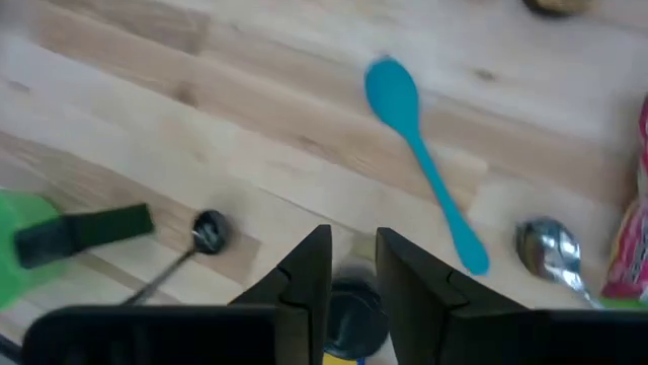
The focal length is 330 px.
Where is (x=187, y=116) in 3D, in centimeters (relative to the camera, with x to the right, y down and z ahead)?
(-12.6, -6.3, 30.2)

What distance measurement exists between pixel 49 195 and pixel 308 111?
0.971ft

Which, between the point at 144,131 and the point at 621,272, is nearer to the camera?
the point at 621,272

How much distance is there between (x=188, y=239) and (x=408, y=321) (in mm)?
277

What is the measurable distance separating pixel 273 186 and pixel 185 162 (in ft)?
0.29

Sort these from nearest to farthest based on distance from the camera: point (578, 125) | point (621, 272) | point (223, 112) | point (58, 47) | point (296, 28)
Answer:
point (621, 272)
point (578, 125)
point (296, 28)
point (223, 112)
point (58, 47)

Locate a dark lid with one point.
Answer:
(353, 316)

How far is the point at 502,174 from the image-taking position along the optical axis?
0.802ft

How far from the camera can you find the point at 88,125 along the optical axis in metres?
0.33

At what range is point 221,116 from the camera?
11.57 inches

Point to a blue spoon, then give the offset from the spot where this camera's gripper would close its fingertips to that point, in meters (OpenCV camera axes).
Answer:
[423,160], offset (0.065, -0.037, 0.142)

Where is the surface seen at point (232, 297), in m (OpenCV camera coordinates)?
(-0.086, 0.104, 0.304)

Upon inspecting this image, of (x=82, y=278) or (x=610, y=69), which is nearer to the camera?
(x=610, y=69)

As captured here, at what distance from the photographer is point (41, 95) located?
339 mm

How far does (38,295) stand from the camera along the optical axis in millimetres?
358

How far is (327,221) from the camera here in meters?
0.28

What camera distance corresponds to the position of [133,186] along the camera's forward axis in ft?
1.05

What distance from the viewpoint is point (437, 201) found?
0.26 m

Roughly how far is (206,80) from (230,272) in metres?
0.17
